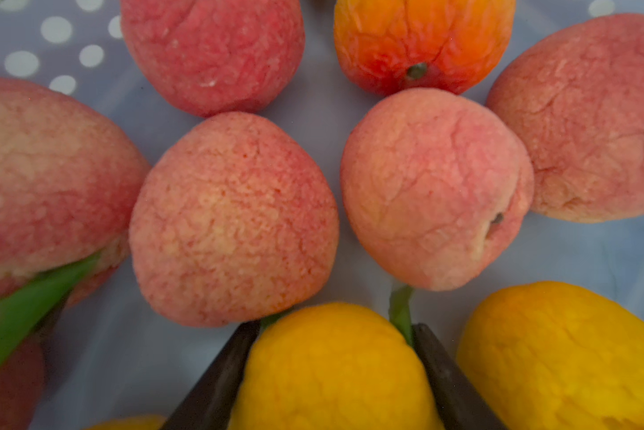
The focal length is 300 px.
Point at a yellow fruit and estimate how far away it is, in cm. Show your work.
Location: (326, 379)
Opposite edges: (244, 374), (425, 374)
Size in pixels = 425 − 244 = 181 px
Actual size ≈ 4.3 cm
Depth = focal length × actual size / size in pixels = 300 × 4.3 / 181 = 7.1 cm
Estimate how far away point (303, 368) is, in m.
0.068
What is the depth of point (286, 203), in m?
0.076
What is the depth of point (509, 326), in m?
0.085
